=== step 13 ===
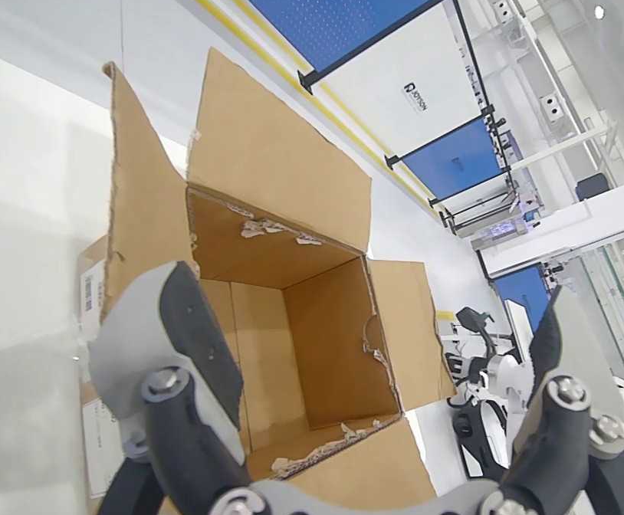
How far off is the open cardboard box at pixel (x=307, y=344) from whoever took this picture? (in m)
0.58
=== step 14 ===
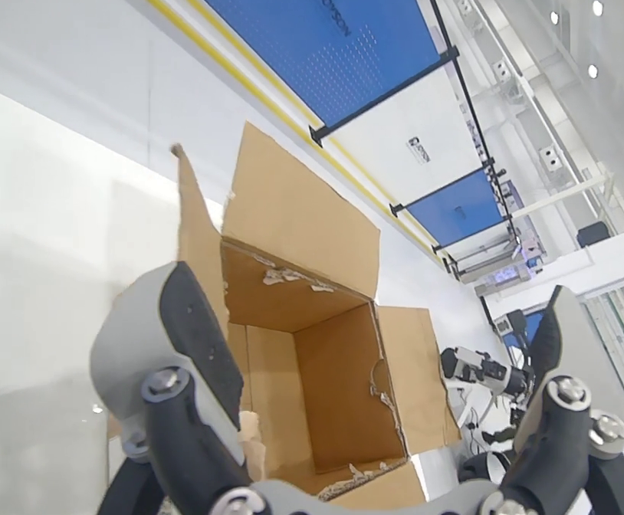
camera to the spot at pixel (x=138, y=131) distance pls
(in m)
1.42
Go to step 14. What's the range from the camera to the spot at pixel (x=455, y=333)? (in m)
4.07
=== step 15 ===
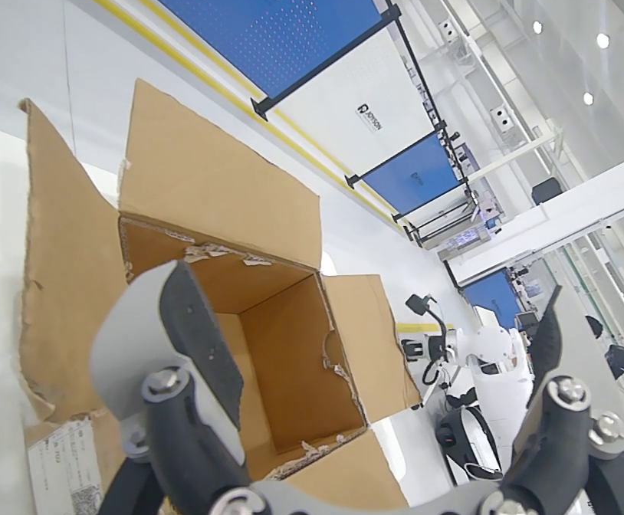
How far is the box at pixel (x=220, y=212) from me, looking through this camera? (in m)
0.40
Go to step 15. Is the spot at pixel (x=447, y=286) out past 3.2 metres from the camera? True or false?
true
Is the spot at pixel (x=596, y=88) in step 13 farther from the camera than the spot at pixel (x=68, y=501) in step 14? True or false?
true
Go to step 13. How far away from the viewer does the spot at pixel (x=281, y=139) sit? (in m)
0.40
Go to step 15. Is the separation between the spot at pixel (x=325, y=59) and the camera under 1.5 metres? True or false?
false
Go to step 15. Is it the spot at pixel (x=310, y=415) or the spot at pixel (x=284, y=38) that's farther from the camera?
spot at pixel (x=284, y=38)
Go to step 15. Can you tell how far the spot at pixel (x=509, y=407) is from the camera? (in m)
0.63
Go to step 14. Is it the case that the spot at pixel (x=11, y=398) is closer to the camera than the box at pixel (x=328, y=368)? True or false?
true
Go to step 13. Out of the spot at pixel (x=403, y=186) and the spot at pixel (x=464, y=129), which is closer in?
spot at pixel (x=464, y=129)
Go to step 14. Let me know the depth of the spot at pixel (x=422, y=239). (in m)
4.32
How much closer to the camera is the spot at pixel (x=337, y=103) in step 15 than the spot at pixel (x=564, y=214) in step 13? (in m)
2.58
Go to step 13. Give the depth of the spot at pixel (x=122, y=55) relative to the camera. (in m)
1.39
